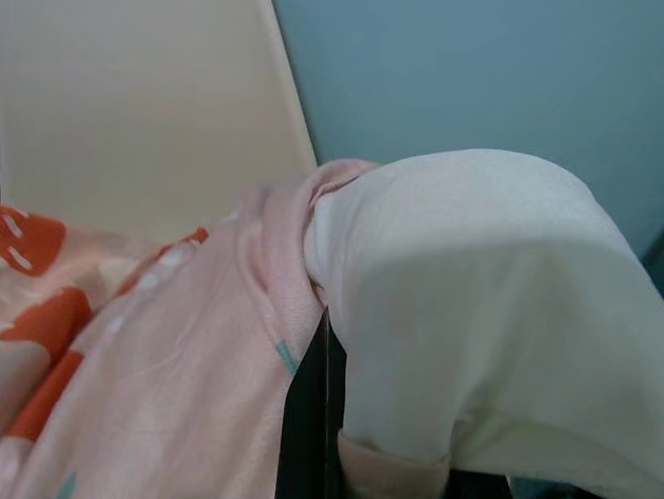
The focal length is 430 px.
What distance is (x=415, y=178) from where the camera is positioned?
0.074 metres

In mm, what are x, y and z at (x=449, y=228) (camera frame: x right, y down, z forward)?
(17, -3, 64)

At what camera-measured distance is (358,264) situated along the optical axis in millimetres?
70

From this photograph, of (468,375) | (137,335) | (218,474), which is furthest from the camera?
(137,335)

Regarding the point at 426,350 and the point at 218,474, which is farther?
the point at 218,474

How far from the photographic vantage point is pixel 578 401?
2.38 inches

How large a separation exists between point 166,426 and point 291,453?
2.20 inches

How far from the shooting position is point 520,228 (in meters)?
0.062

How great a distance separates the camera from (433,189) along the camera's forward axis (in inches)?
2.79

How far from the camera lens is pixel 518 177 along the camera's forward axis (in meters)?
0.070

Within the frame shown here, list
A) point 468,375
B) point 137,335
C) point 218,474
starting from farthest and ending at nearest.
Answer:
point 137,335, point 218,474, point 468,375

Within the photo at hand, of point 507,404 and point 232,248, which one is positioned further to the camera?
point 232,248

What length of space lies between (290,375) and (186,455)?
0.029 m

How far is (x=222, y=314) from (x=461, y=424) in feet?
0.243

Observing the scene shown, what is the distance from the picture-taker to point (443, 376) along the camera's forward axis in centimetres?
6.0

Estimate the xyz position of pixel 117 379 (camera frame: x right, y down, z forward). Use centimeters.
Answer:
(-6.0, 3.6, 12.0)

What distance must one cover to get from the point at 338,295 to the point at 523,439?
37mm

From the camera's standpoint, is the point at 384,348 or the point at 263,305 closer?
the point at 384,348

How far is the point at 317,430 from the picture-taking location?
66 millimetres

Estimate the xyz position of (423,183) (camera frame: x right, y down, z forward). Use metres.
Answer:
(0.015, -0.011, 0.072)

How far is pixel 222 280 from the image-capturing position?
127 millimetres
